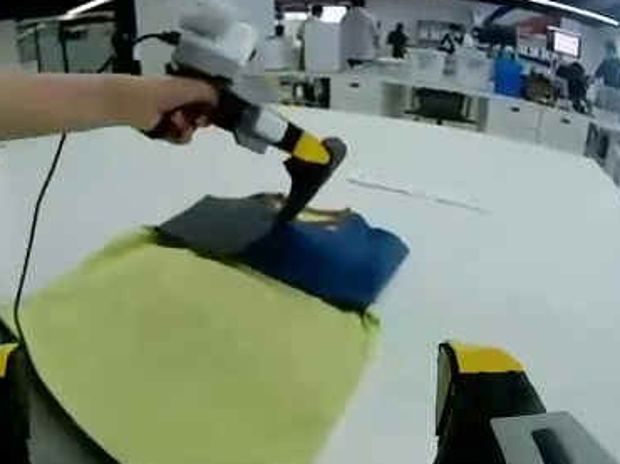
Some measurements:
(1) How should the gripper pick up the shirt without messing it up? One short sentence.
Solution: Pinch the fabric gently and lift slowly so it doesn't bunch up or stretch.
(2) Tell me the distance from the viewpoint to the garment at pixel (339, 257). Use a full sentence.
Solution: In camera coordinates, the garment at pixel (339, 257) has a depth of 437 mm.
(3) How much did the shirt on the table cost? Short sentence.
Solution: I can't tell what the shirt cost from a photo.
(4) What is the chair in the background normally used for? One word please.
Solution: Sitting
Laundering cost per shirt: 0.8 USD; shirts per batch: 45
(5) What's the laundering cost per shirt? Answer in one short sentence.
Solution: Laundering costs 0.8 USD per shirt.
